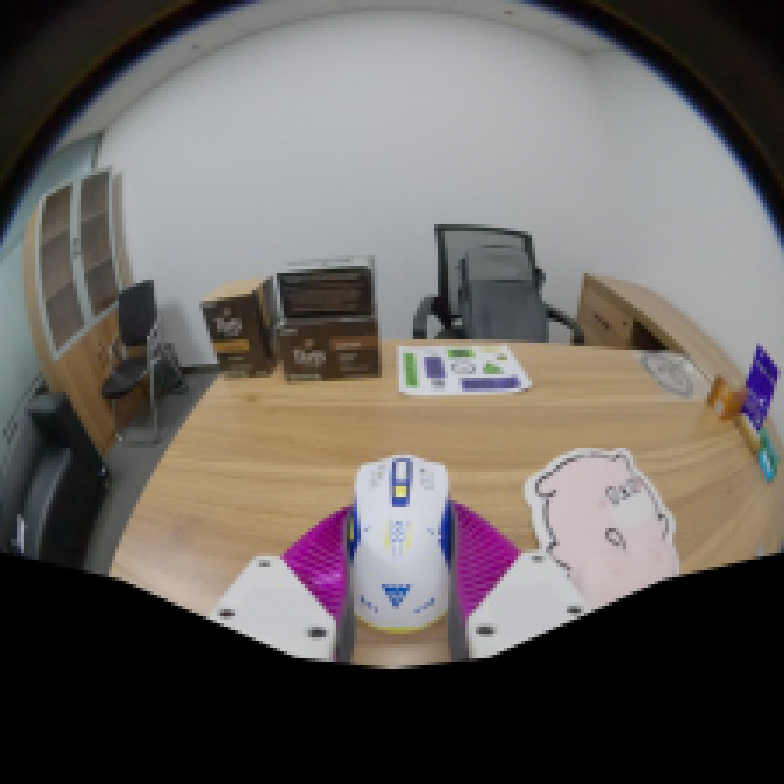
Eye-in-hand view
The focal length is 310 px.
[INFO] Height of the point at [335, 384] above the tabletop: 0 mm
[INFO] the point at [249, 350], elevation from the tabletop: 54 mm
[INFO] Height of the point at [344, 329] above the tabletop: 86 mm
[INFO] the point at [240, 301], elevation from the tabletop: 139 mm
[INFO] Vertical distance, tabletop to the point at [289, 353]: 55 mm
